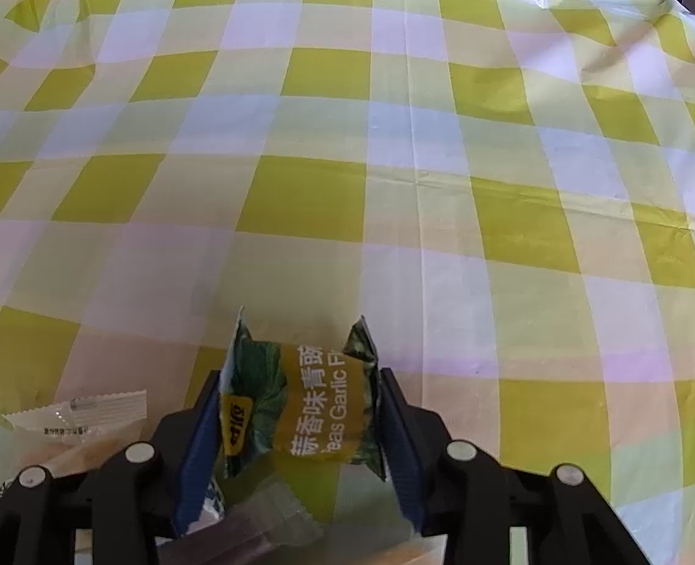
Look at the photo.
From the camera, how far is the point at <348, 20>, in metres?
0.245 m
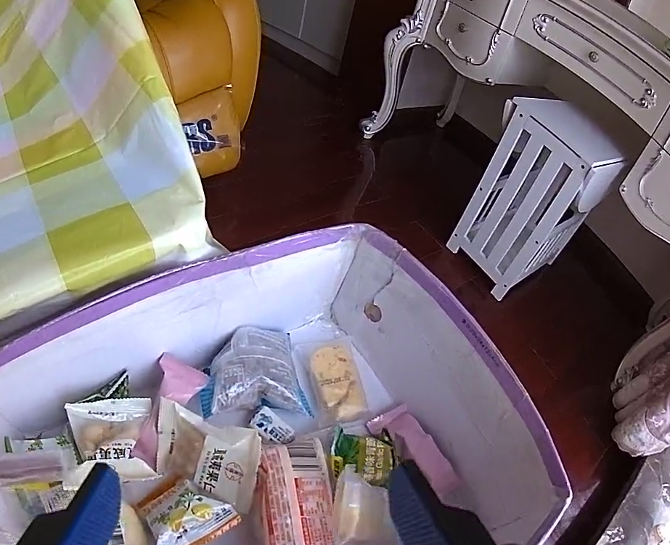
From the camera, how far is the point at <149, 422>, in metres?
0.277 m
